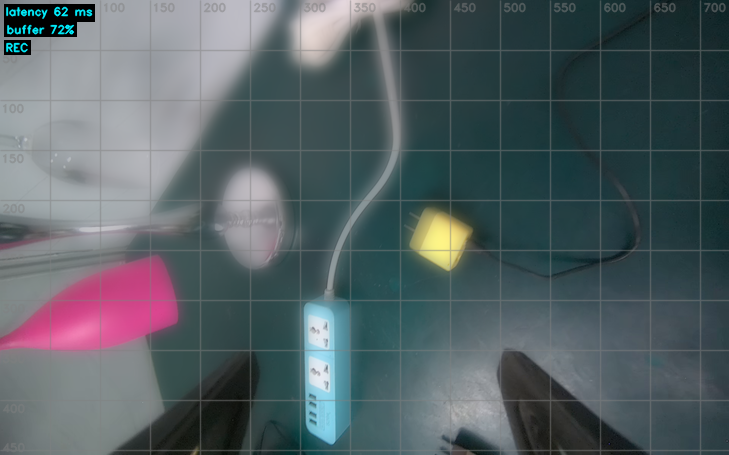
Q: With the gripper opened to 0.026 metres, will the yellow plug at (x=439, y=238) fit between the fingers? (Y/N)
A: N.
